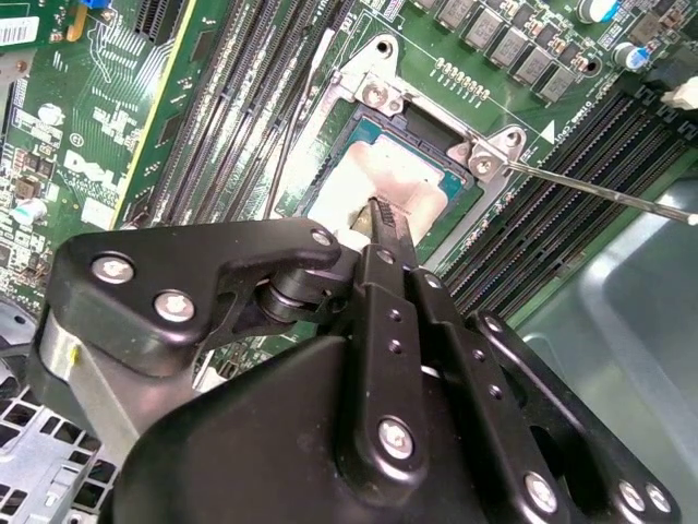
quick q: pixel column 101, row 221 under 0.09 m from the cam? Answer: nope
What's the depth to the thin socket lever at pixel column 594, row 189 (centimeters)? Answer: 11.7
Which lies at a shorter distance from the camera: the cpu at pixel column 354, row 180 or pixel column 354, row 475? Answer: pixel column 354, row 475
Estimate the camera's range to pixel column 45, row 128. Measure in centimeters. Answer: 16.4
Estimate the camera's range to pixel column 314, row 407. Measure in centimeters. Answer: 7.2
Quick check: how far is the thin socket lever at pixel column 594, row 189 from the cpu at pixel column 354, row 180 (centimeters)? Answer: 7.9
